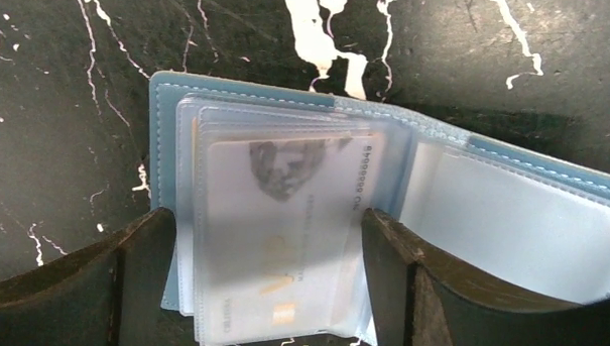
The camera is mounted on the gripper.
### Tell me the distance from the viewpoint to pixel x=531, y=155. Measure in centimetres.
12.3 cm

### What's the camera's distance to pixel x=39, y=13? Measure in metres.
0.128 m

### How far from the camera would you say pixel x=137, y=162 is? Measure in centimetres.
15.4 cm

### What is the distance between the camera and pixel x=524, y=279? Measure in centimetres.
13.2 cm

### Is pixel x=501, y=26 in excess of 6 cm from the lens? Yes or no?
yes

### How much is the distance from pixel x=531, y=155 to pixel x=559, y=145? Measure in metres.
0.024 m

